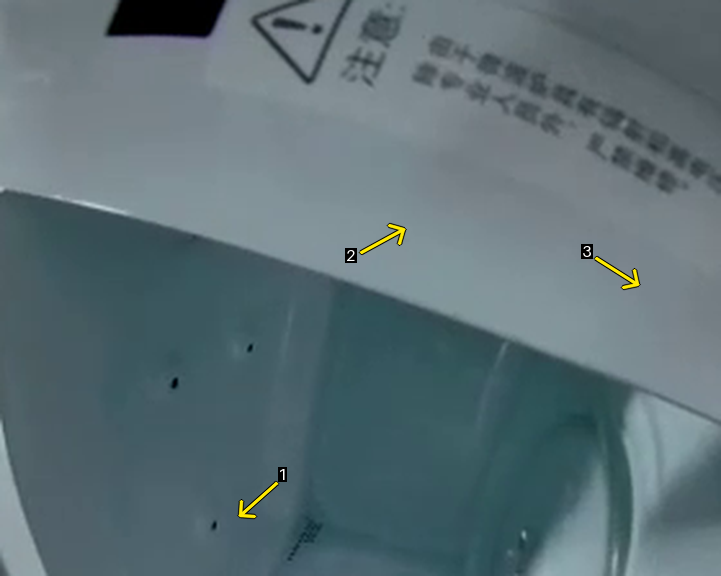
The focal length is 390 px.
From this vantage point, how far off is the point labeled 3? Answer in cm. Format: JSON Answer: {"answer_cm": 4.2}
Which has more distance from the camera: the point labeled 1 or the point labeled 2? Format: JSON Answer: {"answer": "point labeled 1"}
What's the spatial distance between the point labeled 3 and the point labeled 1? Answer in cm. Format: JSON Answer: {"answer_cm": 28.9}
